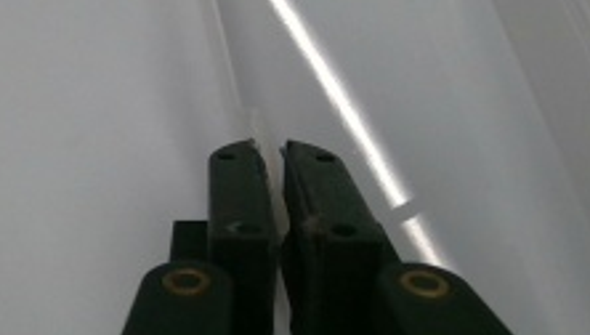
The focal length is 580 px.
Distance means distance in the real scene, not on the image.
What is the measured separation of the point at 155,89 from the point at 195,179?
22 millimetres

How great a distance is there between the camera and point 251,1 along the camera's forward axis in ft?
0.44

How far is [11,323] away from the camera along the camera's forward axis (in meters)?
0.11

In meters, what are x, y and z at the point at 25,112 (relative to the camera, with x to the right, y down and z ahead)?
(-0.061, -0.012, 0.123)

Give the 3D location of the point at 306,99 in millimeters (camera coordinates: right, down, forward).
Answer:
(2, -15, 127)

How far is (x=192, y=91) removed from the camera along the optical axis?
0.12m

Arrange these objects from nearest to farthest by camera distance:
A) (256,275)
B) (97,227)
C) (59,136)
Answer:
(256,275) < (97,227) < (59,136)

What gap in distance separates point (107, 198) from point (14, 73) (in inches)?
1.90

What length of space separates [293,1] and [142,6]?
0.116ft

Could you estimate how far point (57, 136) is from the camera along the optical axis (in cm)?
12.2

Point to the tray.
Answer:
(445,27)

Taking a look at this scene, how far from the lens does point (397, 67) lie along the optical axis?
135 mm

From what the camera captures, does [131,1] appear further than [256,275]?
Yes

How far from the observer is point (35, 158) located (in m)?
0.12

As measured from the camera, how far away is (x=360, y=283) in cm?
7.6

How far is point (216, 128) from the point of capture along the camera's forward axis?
0.378 feet

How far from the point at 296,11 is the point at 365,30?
1.7 centimetres
